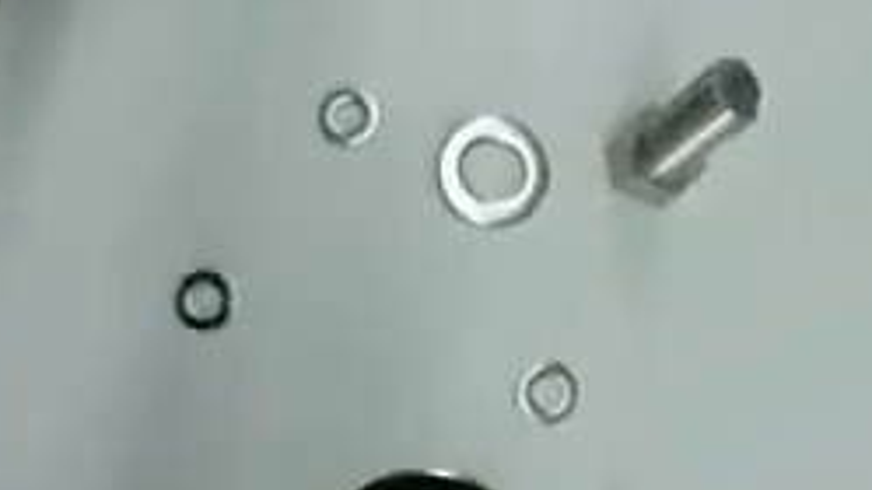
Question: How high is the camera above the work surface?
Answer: 22.7 centimeters.

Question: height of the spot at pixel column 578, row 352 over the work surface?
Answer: 0.0 centimeters.

